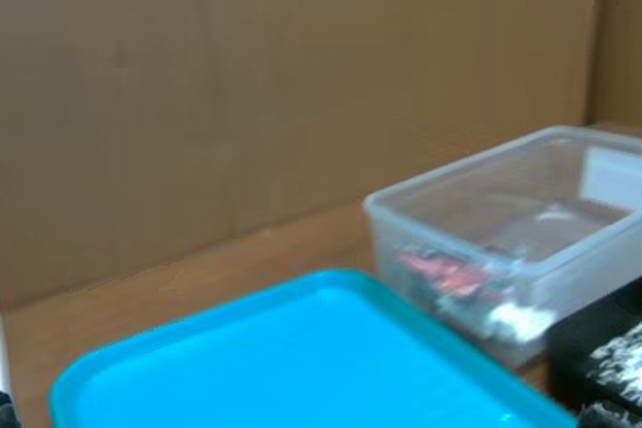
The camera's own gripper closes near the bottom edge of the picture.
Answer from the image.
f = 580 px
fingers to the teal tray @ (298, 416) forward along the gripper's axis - 247 millimetres
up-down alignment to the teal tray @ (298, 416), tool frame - down by 244 millimetres
